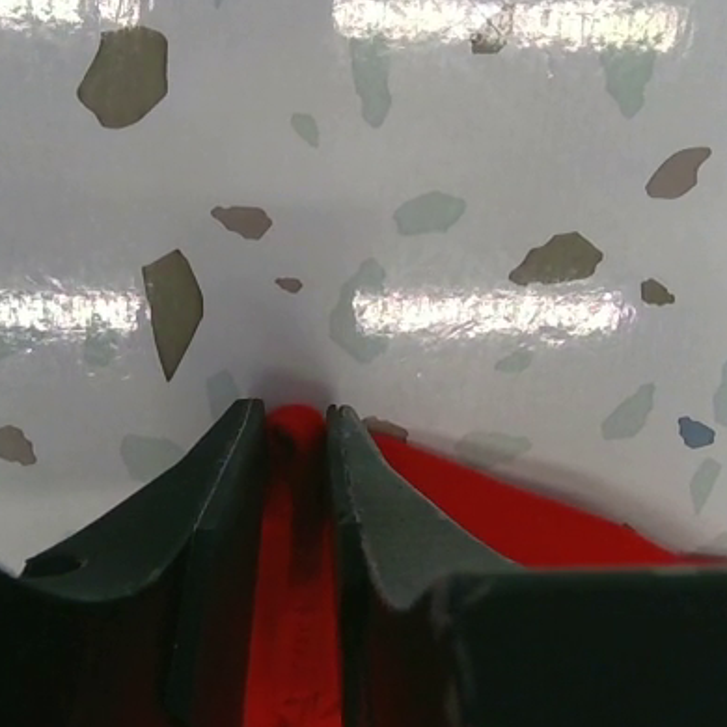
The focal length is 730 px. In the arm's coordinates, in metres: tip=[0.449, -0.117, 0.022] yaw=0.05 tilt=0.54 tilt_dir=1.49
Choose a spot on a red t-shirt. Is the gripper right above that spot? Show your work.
Red t-shirt: pixel (293, 589)
Where the gripper would land: (293, 410)
Gap right in the image: about -0.001 m
Gap up in the image: about -0.037 m
Image right, in the arm's axes = (cos(yaw), sin(yaw)) = (cos(0.05), sin(0.05)) = (0.999, 0.050)
Image up, in the arm's axes = (-sin(yaw), cos(yaw)) = (-0.050, 0.999)
Move = gap right * image right + gap up * image up = -0.001 * (0.999, 0.050) + (-0.037) * (-0.050, 0.999) = (0.001, -0.037) m
Goal = tip + move = (0.449, -0.117) + (0.001, -0.037) = (0.450, -0.154) m
Distance to move = sqrt(0.001^2 + (-0.037)^2) = 0.037 m
Lined up (within 0.02 m)? 0.037 >= 0.02, so no
